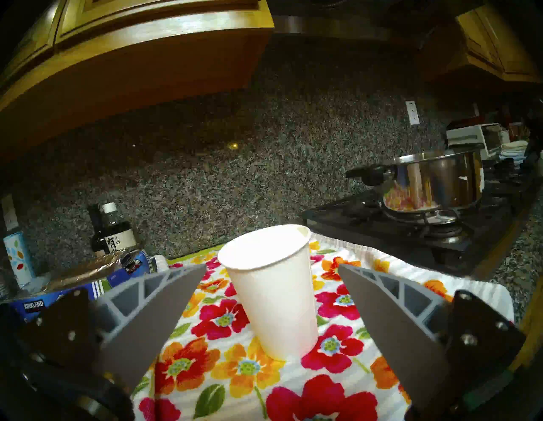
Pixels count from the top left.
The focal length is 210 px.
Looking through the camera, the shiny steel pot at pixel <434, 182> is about 27.5 centimeters away.
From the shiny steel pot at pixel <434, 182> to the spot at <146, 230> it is 68.4 centimeters.
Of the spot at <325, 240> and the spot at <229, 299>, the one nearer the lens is the spot at <229, 299>.
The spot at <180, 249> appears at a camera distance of 61.1 centimeters.
